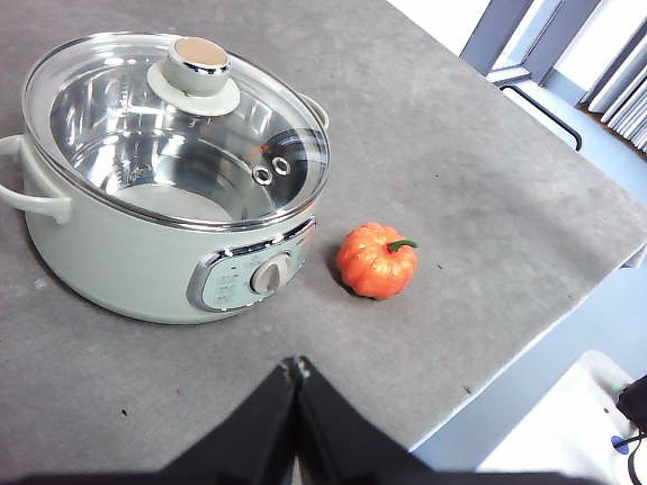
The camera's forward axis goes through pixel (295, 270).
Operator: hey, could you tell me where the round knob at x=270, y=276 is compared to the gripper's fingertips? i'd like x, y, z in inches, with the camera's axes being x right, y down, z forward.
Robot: [-0.7, -0.9, 10.4]
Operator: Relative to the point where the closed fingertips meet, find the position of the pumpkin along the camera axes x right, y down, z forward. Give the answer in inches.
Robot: [3.1, -1.5, 14.7]
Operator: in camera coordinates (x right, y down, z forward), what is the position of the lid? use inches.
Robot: [-2.6, -4.5, 20.1]
